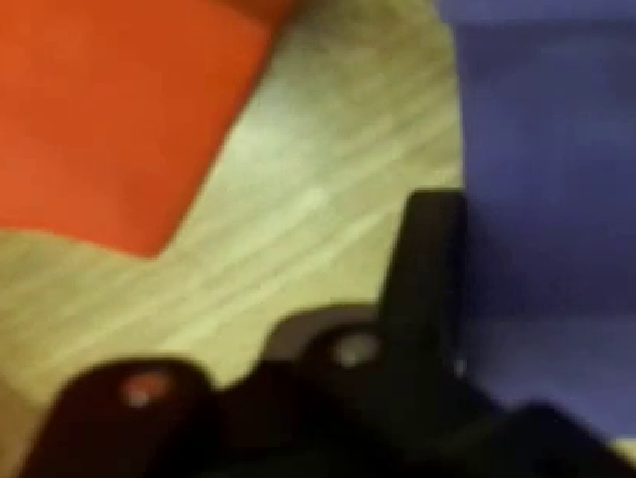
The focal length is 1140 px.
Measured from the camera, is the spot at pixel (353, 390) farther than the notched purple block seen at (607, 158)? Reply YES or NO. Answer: NO.
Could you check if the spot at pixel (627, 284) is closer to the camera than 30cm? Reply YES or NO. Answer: YES.
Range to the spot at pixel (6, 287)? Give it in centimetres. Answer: 19.5cm.
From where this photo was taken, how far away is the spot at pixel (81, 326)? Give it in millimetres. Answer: 196mm.
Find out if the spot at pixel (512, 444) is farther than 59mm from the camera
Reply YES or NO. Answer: YES.
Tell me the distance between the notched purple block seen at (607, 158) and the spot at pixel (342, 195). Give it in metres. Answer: 0.049m.
